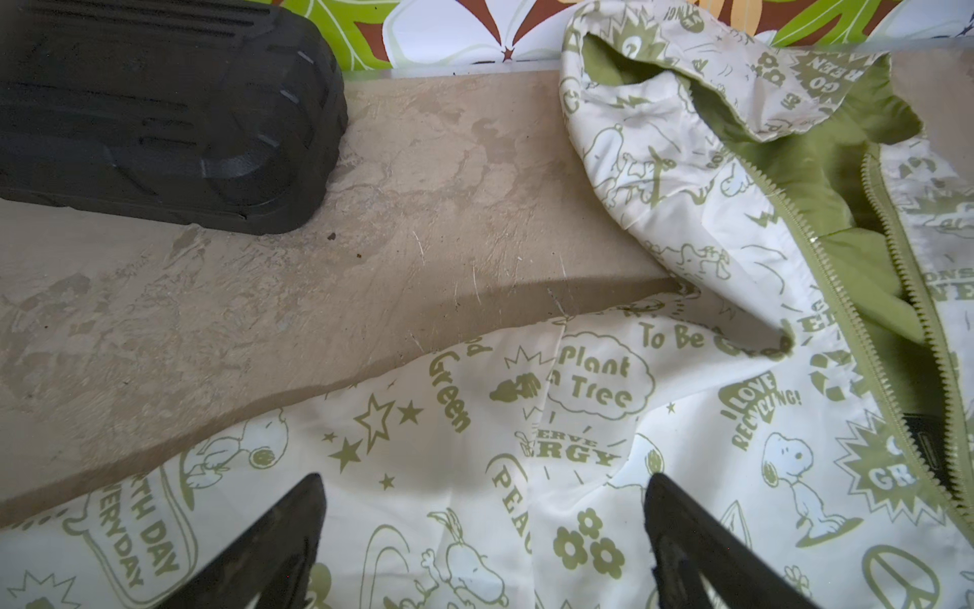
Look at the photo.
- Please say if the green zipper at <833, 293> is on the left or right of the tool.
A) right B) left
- A
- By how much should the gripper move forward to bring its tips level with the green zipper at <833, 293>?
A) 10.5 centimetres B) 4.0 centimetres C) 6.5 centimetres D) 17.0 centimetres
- A
